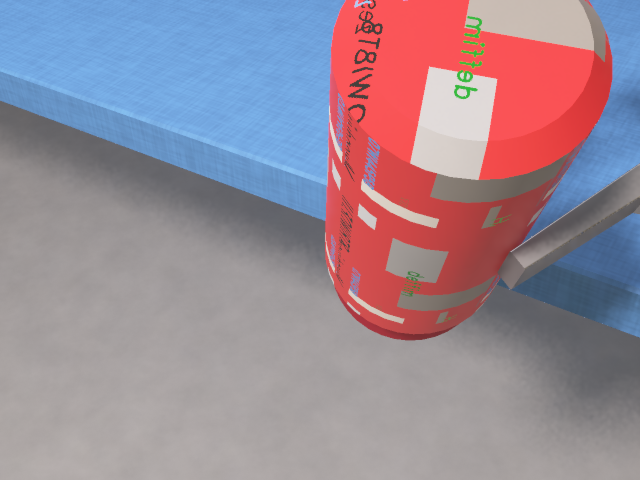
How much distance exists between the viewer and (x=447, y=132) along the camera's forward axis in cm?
17.7

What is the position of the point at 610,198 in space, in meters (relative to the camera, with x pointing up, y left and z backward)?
(0.012, -0.083, -0.243)

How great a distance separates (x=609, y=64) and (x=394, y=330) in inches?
5.17

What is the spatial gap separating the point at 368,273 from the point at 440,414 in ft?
3.172

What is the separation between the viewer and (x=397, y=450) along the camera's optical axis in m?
1.137

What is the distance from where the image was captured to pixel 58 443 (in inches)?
45.82

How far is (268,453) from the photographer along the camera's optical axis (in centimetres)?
114.0

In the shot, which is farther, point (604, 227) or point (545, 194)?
point (604, 227)

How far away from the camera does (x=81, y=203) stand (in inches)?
61.89

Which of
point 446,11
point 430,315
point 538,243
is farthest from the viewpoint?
point 430,315

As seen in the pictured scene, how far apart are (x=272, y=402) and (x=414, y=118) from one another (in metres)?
1.063

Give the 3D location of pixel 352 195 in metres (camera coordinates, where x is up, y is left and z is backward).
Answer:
(0.011, -0.008, -0.218)

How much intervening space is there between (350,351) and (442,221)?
108.6 cm

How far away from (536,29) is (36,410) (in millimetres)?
1155

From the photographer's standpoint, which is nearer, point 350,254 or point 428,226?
point 428,226

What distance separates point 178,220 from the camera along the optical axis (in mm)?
1525

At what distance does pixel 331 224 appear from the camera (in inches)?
10.20

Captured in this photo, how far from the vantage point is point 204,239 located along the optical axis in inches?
58.35

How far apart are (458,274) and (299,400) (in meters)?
0.997

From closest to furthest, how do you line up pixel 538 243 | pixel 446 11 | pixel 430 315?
pixel 446 11 → pixel 538 243 → pixel 430 315

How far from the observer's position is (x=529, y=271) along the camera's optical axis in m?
0.242

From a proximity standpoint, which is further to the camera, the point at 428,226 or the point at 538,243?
the point at 538,243

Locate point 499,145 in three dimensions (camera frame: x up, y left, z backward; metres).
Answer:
(0.020, -0.037, -0.176)
